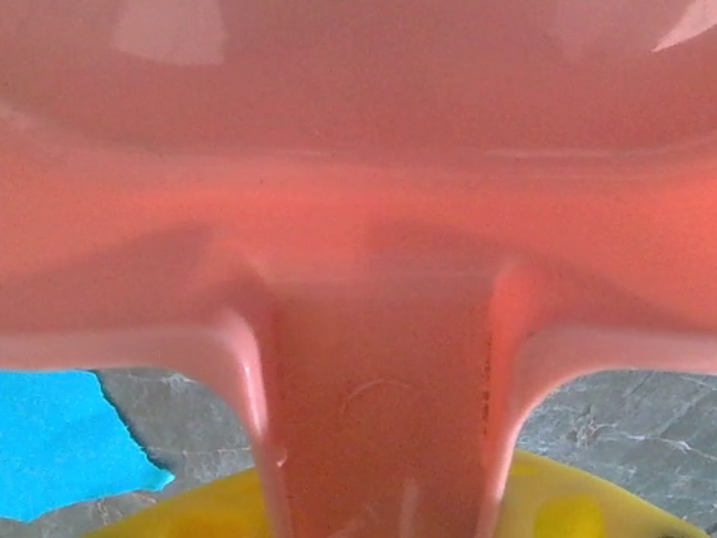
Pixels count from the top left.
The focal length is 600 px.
Taking depth into account, the blue scrap near x=2, y=435 and the handle near x=383, y=447 are 10.9 cm apart.
The handle near x=383, y=447 sits 6.4 cm from the camera.
The photo places the point at x=553, y=182 at a depth of 7.1 cm.
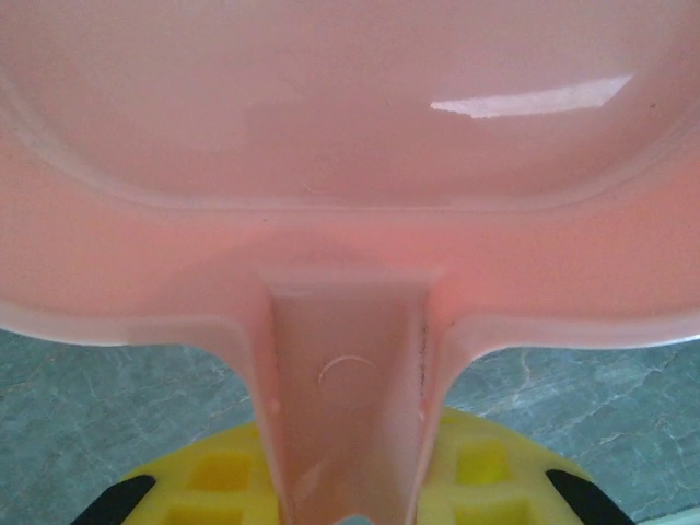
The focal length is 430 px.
Taking depth into account, the point at x=408, y=260 and the point at x=438, y=149 are 2.3 cm apart.
The point at x=510, y=244 sits 6.6 cm from the camera.
The photo places the point at x=418, y=146 at a depth of 7.3 cm.
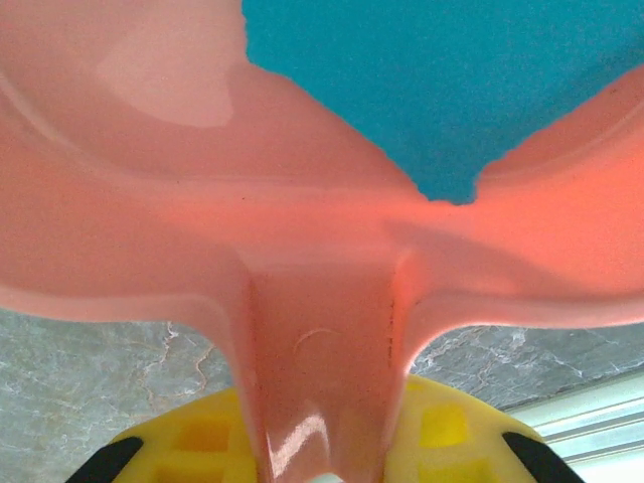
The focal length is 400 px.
Taking depth into account, the point at x=148, y=83 and the teal scrap near x=433, y=91 are 4.5 cm apart.
The point at x=148, y=83 sits 6.4 cm from the camera.
The photo places the teal scrap near x=433, y=91 at a depth of 6.1 cm.
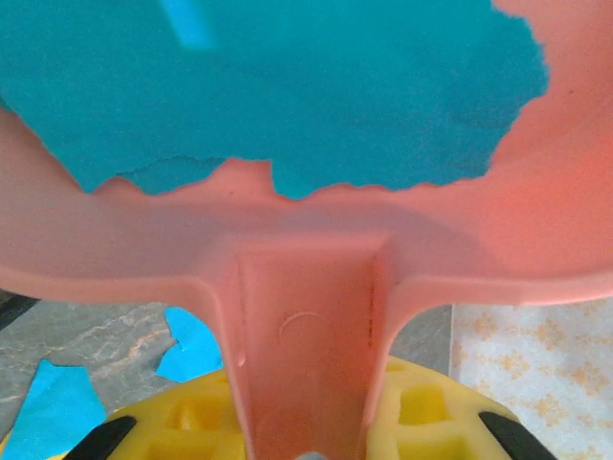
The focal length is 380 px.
Taking depth into account, the big teal scrap near x=288, y=86 and the dustpan near x=306, y=317 are 4.3 cm apart.
The big teal scrap near x=288, y=86 sits 7.1 cm from the camera.
The photo places the point at x=264, y=313 at a depth of 6.5 cm.
